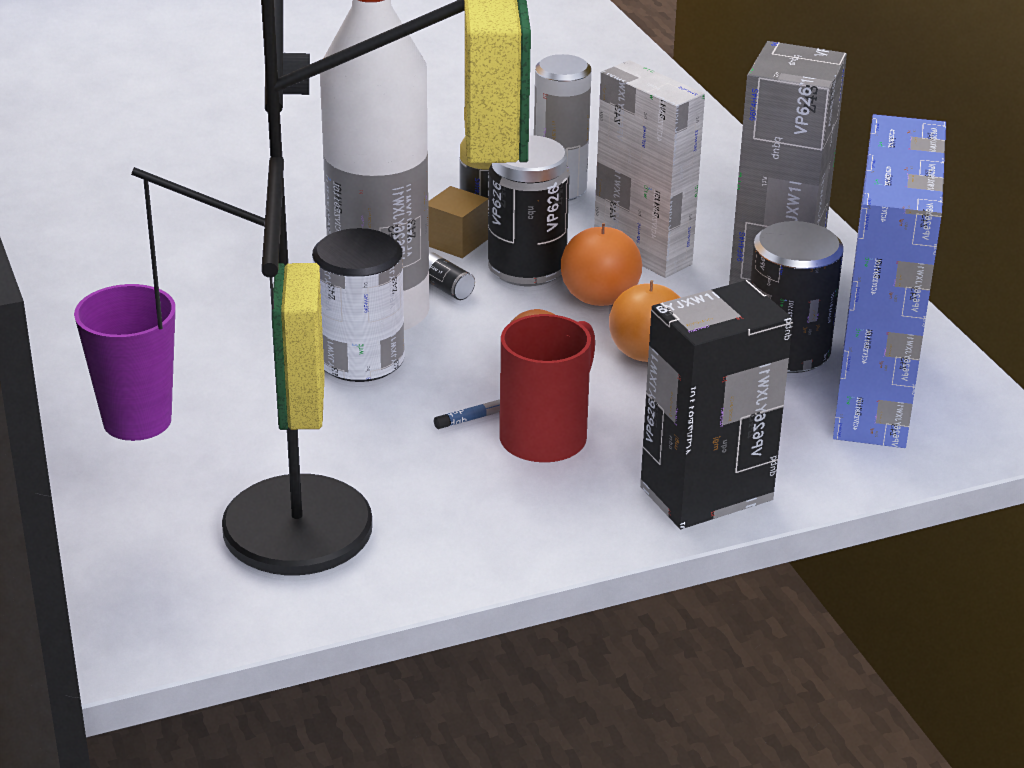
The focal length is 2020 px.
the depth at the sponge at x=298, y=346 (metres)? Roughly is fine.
1.2
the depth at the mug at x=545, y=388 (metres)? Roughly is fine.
1.6
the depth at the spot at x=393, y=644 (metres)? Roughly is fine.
1.4
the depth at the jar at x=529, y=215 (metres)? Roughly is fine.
1.8
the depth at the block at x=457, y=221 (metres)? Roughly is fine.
1.8
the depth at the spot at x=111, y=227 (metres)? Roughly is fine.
1.9
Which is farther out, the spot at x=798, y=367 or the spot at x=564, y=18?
spot at x=564, y=18
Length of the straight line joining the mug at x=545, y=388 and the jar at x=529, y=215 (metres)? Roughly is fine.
0.3
